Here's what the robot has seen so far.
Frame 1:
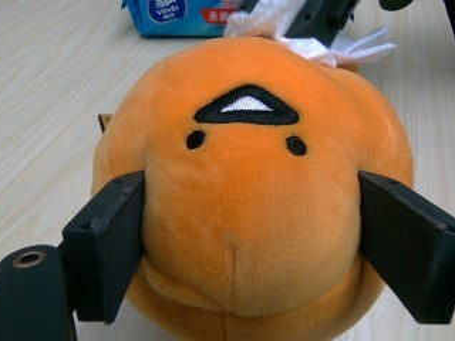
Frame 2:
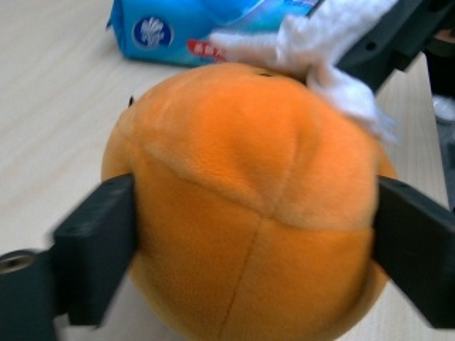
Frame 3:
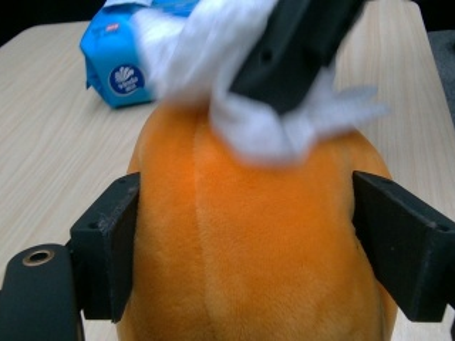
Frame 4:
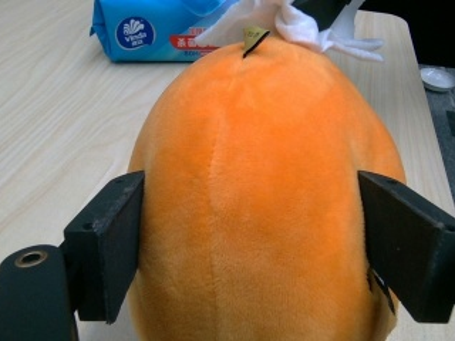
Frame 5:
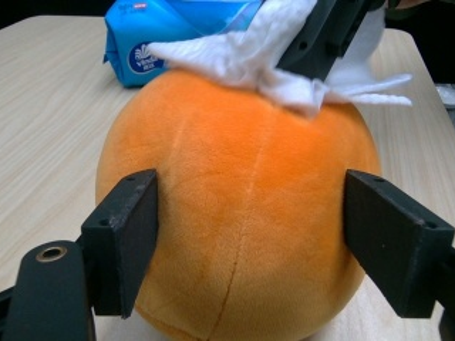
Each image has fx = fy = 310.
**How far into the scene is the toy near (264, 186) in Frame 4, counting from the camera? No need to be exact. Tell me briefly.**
74 mm, roughly.

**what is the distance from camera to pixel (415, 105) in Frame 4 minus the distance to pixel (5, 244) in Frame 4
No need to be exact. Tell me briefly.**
By about 99 mm.

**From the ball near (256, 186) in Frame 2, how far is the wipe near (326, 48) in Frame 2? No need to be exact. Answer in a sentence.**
It comes to 46 mm.

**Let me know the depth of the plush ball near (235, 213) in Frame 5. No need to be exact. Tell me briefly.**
83 mm, roughly.

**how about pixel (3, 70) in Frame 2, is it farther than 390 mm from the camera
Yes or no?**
no

